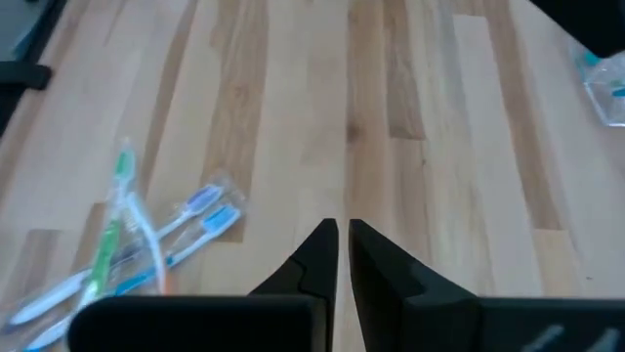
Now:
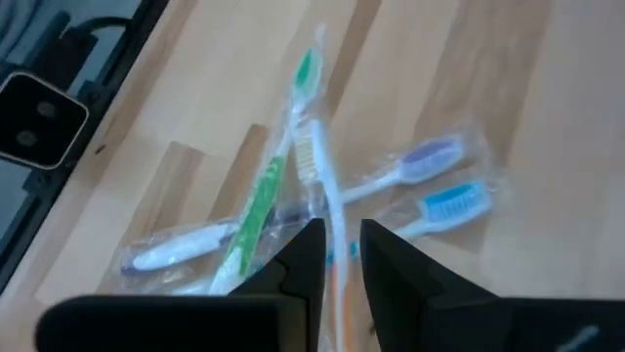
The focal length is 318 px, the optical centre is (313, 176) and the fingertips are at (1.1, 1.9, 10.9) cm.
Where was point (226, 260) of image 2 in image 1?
[86, 290]
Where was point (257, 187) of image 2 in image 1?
[101, 241]
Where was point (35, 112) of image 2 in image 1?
out of view
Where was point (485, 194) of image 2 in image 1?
[236, 208]
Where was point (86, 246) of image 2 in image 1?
out of view
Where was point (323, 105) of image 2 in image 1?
[137, 182]
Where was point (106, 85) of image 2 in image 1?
out of view
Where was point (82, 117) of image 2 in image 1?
out of view
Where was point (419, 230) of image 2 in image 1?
[207, 239]
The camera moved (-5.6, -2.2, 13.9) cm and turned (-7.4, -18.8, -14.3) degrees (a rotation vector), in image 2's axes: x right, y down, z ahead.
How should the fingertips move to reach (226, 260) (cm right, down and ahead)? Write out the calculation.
Same point in image 1: (86, 290)
Lens distortion: small
With the camera's turn undone = (86, 290) rotated by (7.4, 18.8, 14.3) degrees = (208, 195)
Disparity in y = 195 - 260 = -65 px
Pixels from centre = 195 - 176 = 19 px
Depth = (focal length × move down - pixels from centre × move ahead) / disparity = (318 × (-2.2) - 19 × 13.9) / (-65) = (-699.6 - 264.1) / (-65) = -963.7 / (-65) = 14.8 cm
Right of the camera = (x - centre x) × depth / focal length = (226 - 313) × 14.8 / 318 = -4.0 cm
Down from the camera = (y - centre y) × depth / focal length = (260 - 176) × 14.8 / 318 = 3.9 cm
Offset = (right, down, depth) - fingertips = (-4.0, 3.9, 14.8) - (1.1, 1.9, 10.9) = (-5.1, 2.0, 3.9) cm
Between the fingers? no
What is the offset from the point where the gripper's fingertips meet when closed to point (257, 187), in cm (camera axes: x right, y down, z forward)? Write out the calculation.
Same point in image 1: (101, 241)
Lens distortion: small, but the point shifts too little to triangulate reliably
Depth ≈ 16.3 cm
Right of the camera = (x - centre x) × depth / focal length = (257 - 313) × 16.3 / 318 = -2.9 cm
Down from the camera = (y - centre y) × depth / focal length = (187 - 176) × 16.3 / 318 = 0.6 cm
Offset = (right, down, depth) - fingertips = (-2.9, 0.6, 16.3) - (1.1, 1.9, 10.9) = (-4.0, -1.3, 5.4) cm
Between the fingers? no
